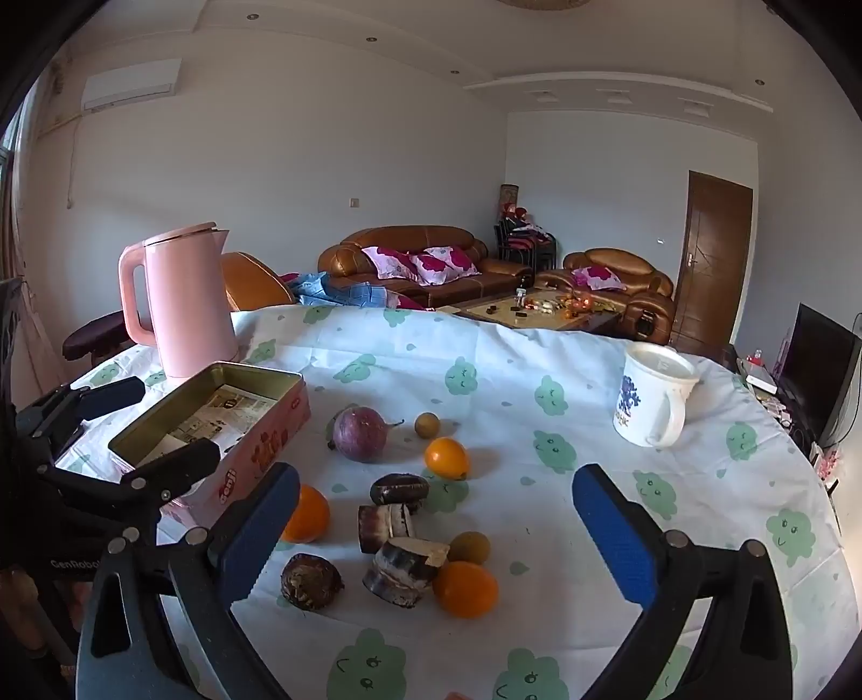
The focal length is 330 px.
Told to pick the object farther left in the photo, which should the robot choose: the white mug or the pink kettle?
Answer:
The pink kettle.
Approaching the pink kettle to sweep it over to the white mug: come at it from the left or right, in camera terms?
Answer:
Left.
